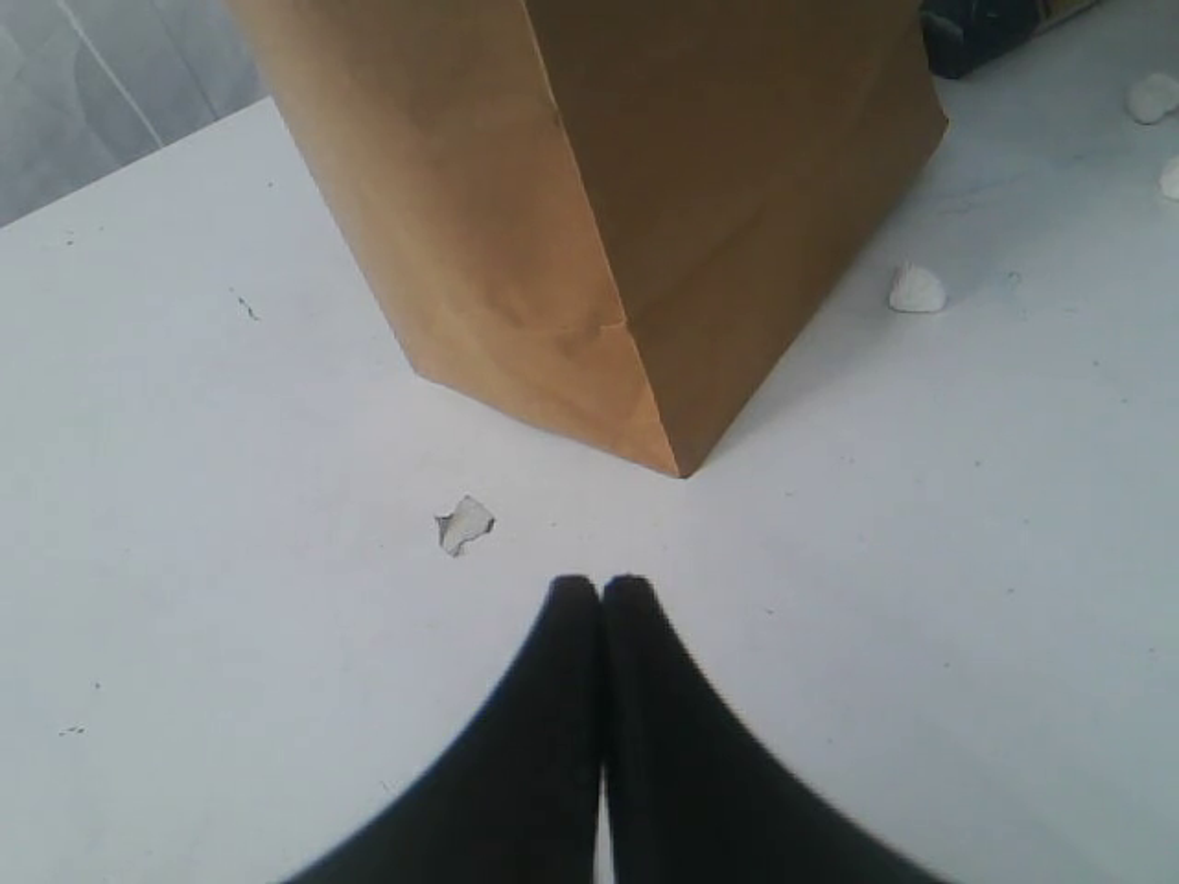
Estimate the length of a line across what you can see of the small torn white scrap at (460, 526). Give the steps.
Actual size ≈ 2.0 cm
Endpoints: (439, 543), (486, 507)
Size in pixels = √((486 − 439)² + (543 − 507)²) = 59 px
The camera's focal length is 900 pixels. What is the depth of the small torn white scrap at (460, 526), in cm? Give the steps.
Distance from the camera = focal length × actual size / size in pixels = 900 × 2.0 / 59 = 30.5 cm
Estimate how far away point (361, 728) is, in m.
0.269
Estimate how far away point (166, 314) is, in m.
0.475
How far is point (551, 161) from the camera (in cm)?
23.1
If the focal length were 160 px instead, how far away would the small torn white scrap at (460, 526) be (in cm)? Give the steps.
Distance from the camera = focal length × actual size / size in pixels = 160 × 2.0 / 59 = 5.4 cm
